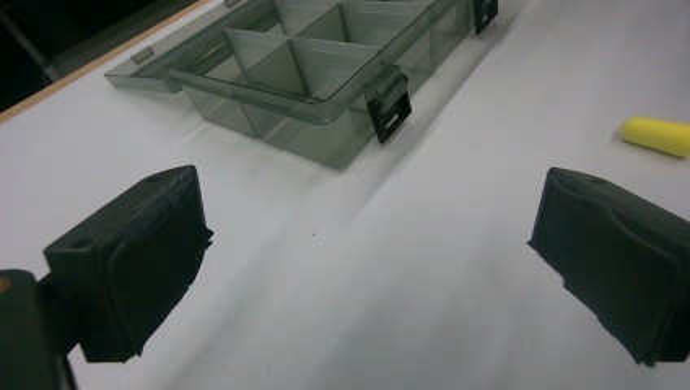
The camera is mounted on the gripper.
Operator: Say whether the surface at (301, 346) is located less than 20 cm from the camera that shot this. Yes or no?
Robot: yes
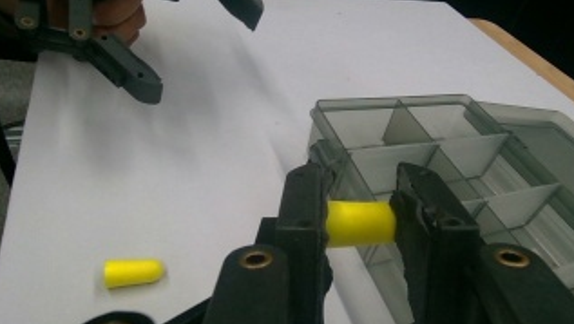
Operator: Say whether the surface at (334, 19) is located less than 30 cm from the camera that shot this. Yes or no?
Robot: no
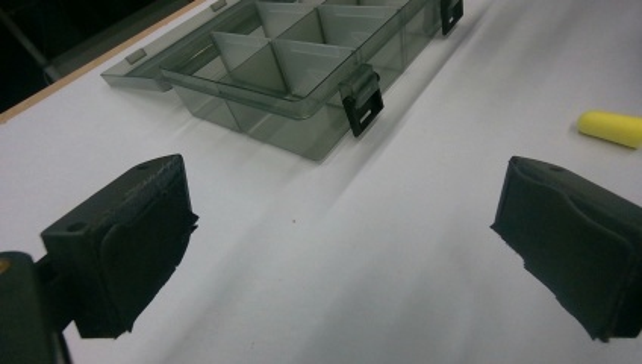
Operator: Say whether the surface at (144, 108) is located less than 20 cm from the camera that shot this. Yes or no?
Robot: no
